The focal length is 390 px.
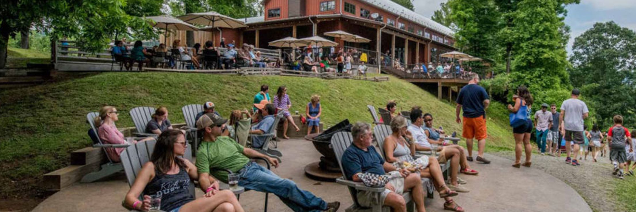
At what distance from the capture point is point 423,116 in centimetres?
727

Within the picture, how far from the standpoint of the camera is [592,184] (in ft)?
19.1

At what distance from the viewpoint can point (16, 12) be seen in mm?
7169

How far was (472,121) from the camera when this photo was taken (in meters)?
6.60

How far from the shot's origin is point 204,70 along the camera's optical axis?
13437 millimetres

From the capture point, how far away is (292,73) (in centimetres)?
1635

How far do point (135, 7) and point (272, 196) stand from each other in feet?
54.4

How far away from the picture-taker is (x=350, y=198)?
184 inches

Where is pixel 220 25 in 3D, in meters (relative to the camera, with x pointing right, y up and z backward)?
(-4.08, 3.37, -16.51)

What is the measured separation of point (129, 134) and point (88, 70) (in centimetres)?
887

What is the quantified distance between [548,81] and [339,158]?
21.7 m

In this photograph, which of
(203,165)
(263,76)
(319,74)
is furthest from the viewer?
(319,74)

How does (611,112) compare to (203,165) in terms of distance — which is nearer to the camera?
(203,165)

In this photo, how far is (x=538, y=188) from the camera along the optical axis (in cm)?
522

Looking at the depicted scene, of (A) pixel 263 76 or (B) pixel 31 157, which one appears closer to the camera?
(B) pixel 31 157

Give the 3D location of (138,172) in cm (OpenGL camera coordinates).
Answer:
(-144, -53, -315)

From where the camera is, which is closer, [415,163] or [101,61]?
[415,163]

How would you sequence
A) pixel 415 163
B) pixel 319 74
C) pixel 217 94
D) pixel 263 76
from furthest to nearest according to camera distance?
pixel 319 74 > pixel 263 76 > pixel 217 94 > pixel 415 163

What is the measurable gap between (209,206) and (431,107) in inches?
648

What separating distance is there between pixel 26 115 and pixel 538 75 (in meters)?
23.1

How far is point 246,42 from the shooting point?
30930 millimetres

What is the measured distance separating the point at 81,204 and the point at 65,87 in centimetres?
727

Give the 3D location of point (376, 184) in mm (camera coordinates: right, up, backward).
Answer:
(501, -675, -3330)
